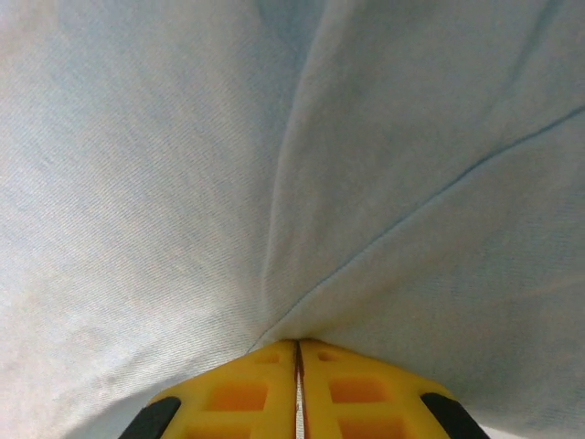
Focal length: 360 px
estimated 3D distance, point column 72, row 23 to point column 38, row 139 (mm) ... 33
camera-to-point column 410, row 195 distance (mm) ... 74
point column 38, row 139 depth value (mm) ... 90
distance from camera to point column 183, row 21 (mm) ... 66
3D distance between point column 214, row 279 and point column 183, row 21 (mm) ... 55
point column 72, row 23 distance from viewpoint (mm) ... 74
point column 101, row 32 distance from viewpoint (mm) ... 73
